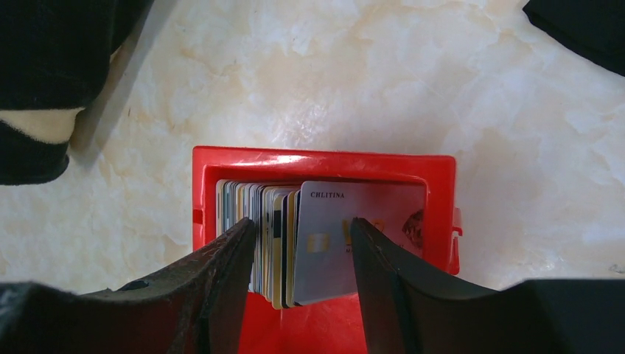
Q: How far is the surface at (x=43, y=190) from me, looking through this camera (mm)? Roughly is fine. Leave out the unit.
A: 351
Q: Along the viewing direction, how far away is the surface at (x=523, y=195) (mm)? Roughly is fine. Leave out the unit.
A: 169
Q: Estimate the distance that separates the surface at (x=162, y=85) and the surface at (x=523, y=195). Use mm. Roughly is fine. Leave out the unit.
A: 274
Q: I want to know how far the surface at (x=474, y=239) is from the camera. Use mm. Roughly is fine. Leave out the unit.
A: 180
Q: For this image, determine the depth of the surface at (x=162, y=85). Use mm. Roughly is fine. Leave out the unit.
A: 268
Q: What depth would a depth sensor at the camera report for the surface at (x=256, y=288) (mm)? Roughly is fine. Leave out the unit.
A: 157
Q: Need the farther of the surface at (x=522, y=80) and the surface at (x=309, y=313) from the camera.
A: surface at (x=309, y=313)
